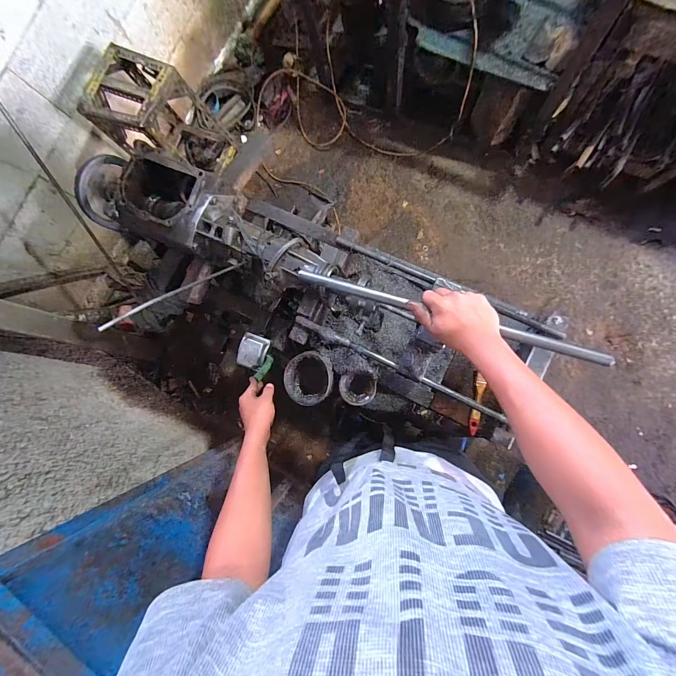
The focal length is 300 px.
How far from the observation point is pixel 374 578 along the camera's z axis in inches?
10.16

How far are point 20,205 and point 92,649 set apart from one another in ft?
4.64

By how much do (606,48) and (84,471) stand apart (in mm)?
1900

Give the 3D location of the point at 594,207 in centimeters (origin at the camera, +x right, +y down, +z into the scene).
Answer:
(107.9, -55.0, 128.1)

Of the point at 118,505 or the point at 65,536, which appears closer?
the point at 65,536

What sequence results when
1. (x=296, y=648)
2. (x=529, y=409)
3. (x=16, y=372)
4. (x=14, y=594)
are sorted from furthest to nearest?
(x=16, y=372) → (x=14, y=594) → (x=529, y=409) → (x=296, y=648)

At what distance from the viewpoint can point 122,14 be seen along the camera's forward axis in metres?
1.13

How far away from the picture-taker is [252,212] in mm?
853

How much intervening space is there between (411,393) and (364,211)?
1001mm

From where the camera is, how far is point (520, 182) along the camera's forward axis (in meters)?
1.35

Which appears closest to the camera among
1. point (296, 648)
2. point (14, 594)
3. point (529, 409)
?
point (296, 648)

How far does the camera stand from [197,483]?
3.252 ft

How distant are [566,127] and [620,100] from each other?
15.5cm

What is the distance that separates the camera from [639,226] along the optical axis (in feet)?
4.09

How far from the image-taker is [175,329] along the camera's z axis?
1489 millimetres

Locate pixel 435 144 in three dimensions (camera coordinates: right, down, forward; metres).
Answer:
(0.446, -0.889, 1.401)

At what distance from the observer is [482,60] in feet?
3.53

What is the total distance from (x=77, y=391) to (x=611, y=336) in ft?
6.93

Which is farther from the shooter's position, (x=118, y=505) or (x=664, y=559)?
(x=118, y=505)

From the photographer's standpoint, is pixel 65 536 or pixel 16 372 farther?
pixel 16 372

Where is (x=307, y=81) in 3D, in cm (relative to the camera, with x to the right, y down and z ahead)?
(-14.8, -125.3, 148.7)

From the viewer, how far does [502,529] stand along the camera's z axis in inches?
13.13

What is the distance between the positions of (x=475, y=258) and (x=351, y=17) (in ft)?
3.90
